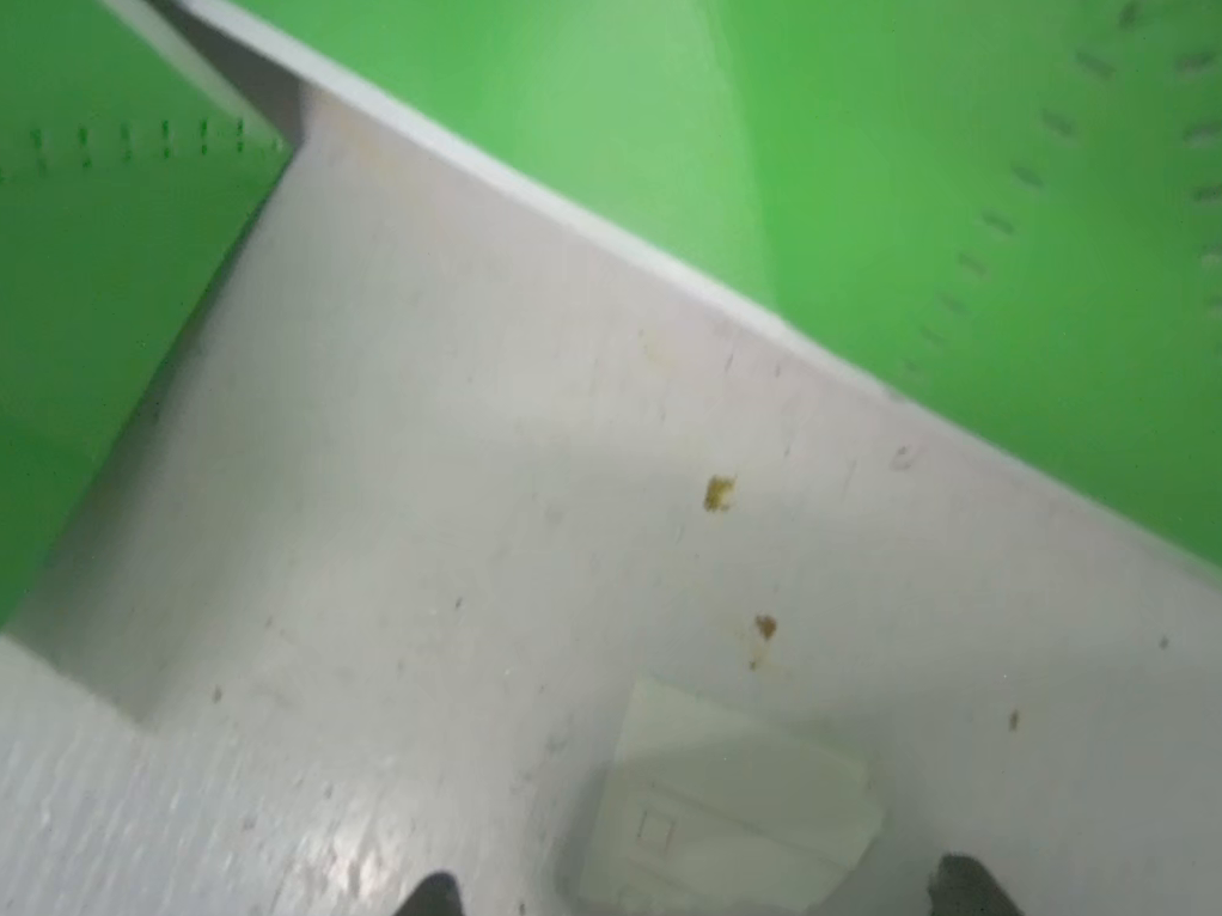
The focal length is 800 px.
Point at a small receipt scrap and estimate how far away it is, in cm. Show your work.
Pixel: (734, 810)
Opposite edges: (601, 782), (849, 874)
Apparent span = √((849 − 601)² + (874 − 782)²) = 265 px
Actual span ≈ 3.3 cm
Distance from the camera = focal length × actual span ÷ apparent span = 800 × 3.3 ÷ 265 = 10.0 cm
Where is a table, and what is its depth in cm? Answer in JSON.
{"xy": [312, 579], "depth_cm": 12.1}
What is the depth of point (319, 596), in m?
0.12
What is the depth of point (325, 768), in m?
0.12
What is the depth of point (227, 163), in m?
0.11
